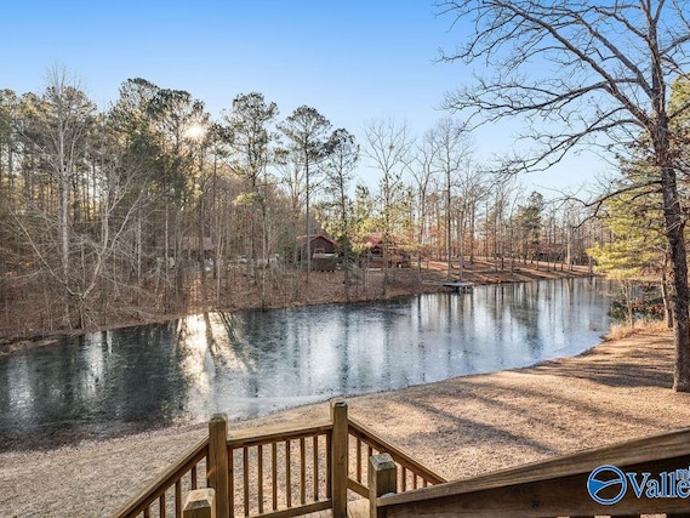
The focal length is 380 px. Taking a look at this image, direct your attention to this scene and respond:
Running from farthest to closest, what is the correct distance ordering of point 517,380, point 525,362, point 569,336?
point 569,336, point 525,362, point 517,380

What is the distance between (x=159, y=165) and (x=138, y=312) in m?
7.91

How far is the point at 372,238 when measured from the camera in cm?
3514

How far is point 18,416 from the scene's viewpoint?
8244 millimetres

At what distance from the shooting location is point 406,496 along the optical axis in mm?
1424

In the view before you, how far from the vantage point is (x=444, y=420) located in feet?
21.6

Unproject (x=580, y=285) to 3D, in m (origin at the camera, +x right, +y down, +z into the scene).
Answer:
(19.60, 2.22, 31.86)

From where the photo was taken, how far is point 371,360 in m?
12.3

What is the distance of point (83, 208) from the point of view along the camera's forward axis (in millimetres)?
20740

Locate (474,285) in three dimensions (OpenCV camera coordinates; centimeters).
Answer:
(1075, 221, 3173)

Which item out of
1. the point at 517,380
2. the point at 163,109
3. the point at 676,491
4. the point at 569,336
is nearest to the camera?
the point at 676,491

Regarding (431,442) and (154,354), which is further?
(154,354)

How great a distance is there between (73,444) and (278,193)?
2493 centimetres

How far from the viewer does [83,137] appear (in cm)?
1651

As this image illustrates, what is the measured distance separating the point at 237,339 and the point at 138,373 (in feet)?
14.6

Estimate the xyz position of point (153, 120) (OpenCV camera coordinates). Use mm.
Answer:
(-10504, -7579, 21082)

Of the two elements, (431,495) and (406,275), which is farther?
(406,275)

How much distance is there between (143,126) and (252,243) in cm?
979

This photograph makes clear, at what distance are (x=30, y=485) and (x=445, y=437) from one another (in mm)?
5704

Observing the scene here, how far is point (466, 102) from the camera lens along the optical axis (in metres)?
5.90

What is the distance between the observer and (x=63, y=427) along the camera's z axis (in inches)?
305

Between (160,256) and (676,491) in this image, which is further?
(160,256)

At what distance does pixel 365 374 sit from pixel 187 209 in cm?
1961
